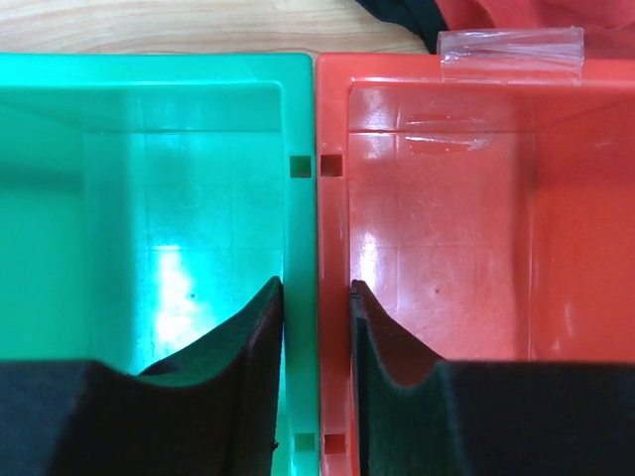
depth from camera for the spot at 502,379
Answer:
Looks like 32 mm.
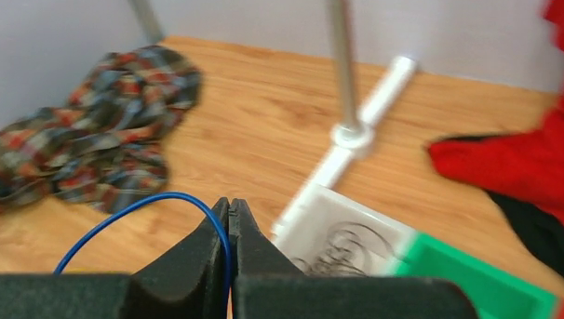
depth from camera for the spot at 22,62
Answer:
Looks like 681 mm.
